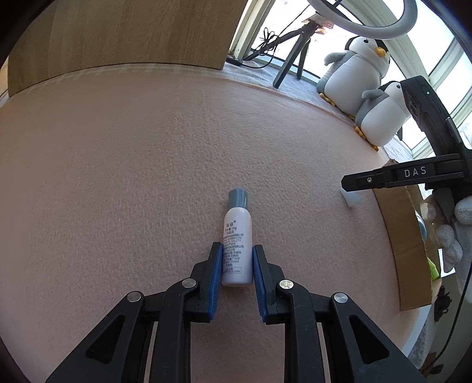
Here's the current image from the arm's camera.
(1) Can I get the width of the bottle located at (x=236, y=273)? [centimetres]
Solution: 1.9 centimetres
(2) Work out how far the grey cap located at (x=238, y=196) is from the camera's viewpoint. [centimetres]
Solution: 14.3 centimetres
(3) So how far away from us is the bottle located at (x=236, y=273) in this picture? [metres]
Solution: 0.106 metres
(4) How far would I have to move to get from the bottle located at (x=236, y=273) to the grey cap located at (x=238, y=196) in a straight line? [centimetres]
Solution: 6.1 centimetres
